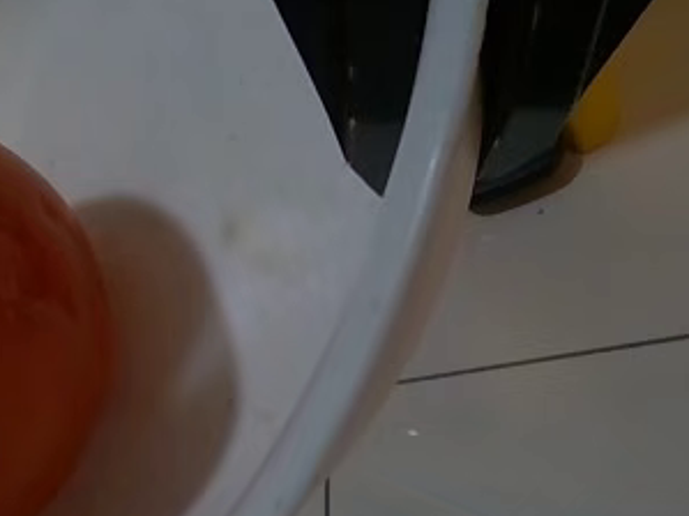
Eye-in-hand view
The distance between the lens and point (x=217, y=378) is 12cm.
The range from the camera to point (x=478, y=358) is 70cm.
From where the picture was taken, point (x=240, y=259) is about 13cm away.
The z-distance from the camera to point (x=388, y=378) is 7cm.
Point (x=275, y=498) appears at a camera distance of 7cm.
Seen from the camera, point (x=157, y=425) lies at a depth of 13cm.
The depth of point (x=146, y=302) is 14cm.
Measured point to point, point (x=146, y=302) and point (x=240, y=259) are 2cm apart.
